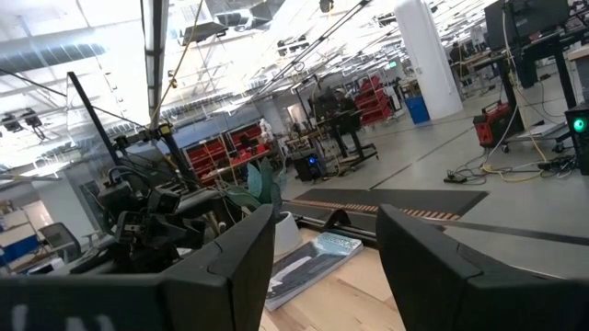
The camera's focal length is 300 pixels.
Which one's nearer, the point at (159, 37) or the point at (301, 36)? The nearer one is the point at (159, 37).
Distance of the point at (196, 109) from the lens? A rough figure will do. Roughly 514 cm from the viewpoint.
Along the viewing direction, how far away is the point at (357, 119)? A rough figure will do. 522 cm, roughly.
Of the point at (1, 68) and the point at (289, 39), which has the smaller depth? Closer: the point at (1, 68)
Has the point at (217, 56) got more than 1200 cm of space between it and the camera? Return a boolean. false
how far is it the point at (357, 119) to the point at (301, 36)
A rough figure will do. Approximately 181 cm.
